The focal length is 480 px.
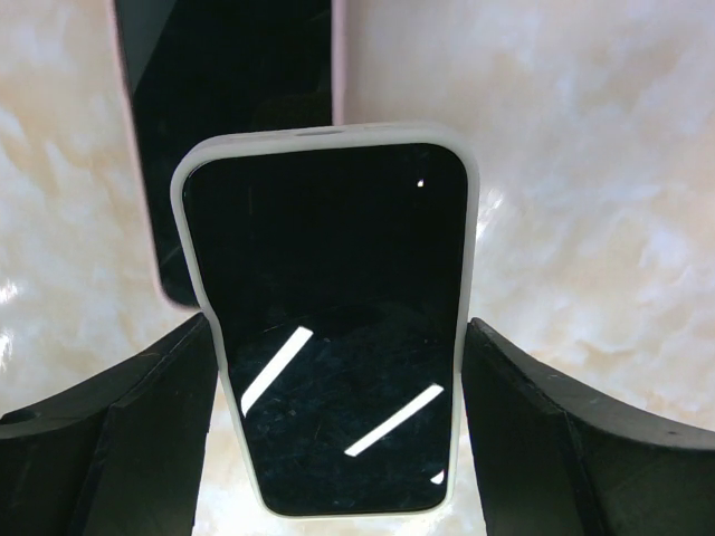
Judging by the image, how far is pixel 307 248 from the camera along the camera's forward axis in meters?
0.12

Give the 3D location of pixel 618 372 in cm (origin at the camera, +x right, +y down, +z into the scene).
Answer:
(12.1, 4.9, 22.8)

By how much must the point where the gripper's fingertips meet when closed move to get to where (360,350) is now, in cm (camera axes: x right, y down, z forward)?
(0.7, 0.5, -0.6)

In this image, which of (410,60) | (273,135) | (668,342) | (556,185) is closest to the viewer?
(273,135)

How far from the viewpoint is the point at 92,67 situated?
0.17m

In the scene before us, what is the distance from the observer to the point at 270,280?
129 millimetres

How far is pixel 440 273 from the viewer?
13.1cm

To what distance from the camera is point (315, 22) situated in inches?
6.29

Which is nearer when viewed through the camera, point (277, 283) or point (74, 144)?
point (277, 283)

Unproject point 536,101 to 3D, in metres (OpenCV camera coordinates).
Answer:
(0.065, -0.060, 0.177)

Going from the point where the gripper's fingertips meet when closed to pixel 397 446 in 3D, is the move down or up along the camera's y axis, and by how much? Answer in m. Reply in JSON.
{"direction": "down", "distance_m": 0.042}

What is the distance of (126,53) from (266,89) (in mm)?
49

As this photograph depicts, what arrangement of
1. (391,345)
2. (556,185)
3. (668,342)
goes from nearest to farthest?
(391,345), (556,185), (668,342)

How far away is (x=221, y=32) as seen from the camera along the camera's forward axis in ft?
0.52

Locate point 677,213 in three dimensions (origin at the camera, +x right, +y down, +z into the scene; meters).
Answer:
(0.128, -0.022, 0.196)

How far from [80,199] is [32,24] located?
2.46 inches

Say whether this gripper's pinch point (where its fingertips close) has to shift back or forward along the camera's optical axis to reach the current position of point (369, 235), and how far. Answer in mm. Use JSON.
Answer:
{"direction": "back", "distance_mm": 25}

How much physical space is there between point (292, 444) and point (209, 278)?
0.07m

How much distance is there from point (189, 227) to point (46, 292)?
124mm

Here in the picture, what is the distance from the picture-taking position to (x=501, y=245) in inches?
7.85

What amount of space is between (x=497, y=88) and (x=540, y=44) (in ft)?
0.06

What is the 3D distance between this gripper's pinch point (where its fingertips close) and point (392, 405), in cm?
3.1

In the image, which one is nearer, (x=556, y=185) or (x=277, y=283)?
(x=277, y=283)

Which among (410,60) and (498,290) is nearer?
(410,60)

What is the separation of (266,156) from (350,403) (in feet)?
0.27

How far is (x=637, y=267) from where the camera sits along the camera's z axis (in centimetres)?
20.6

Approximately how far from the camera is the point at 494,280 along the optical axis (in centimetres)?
20.6
